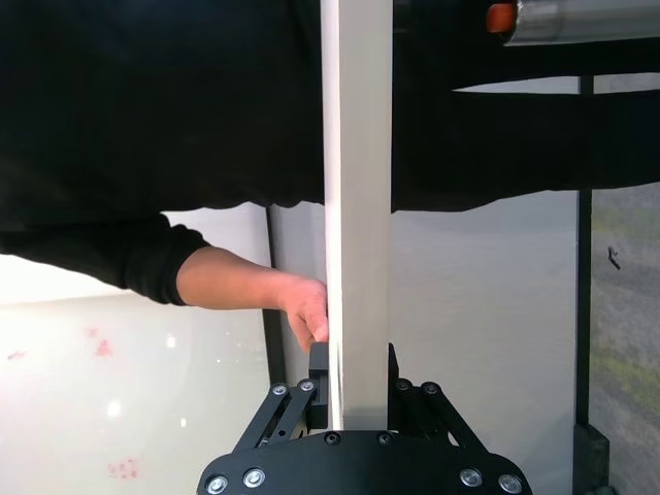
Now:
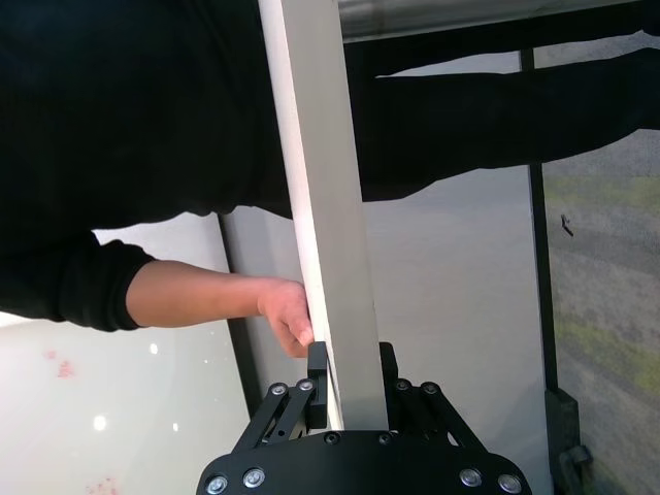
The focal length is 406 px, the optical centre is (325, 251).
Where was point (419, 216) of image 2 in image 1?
[462, 234]
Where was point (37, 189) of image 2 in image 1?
[138, 165]
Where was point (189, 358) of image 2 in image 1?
[221, 350]
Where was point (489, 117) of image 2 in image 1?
[562, 139]
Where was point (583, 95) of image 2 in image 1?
[659, 125]
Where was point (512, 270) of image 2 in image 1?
[550, 298]
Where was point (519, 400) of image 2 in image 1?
[545, 432]
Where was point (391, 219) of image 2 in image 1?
[434, 234]
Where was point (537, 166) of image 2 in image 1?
[587, 196]
